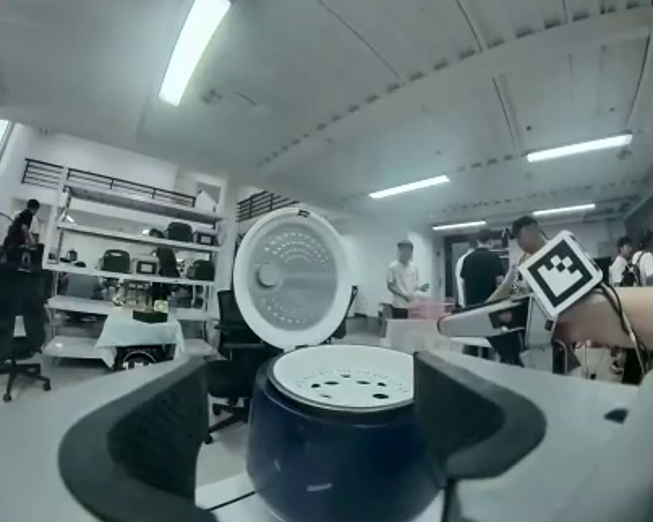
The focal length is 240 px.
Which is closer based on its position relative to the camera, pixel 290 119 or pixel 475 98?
pixel 475 98

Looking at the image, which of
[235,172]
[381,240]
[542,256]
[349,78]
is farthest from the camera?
[381,240]

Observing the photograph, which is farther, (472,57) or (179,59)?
(472,57)

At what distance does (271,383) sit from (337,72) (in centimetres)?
236.4

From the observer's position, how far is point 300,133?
9.182ft

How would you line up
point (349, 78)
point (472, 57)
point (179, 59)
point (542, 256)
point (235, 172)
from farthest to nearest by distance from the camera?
point (235, 172) → point (349, 78) → point (472, 57) → point (179, 59) → point (542, 256)

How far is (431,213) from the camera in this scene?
5510 millimetres

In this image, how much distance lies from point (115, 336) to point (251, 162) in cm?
305.3

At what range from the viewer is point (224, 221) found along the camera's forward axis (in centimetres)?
323.6

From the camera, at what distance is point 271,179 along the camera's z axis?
4.04 m

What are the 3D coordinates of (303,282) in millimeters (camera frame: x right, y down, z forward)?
(-44, 43, 474)

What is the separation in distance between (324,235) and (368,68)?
204.6 cm

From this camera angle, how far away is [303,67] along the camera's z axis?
5.682ft

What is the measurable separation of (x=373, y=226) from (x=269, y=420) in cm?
538.6

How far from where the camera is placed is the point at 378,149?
10.082 feet

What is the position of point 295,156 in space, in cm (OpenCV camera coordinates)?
(-42.2, -144.8, 316.8)

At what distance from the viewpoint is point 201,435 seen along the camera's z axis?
0.242 feet

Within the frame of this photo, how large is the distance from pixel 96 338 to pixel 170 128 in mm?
2756

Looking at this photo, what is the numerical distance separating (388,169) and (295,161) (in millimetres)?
1465

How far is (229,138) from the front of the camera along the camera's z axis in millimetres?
2878

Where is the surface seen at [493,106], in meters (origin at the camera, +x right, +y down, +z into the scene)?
(1.755, -1.561, 1.967)

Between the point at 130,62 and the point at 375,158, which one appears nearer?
the point at 130,62

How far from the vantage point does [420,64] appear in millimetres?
1620
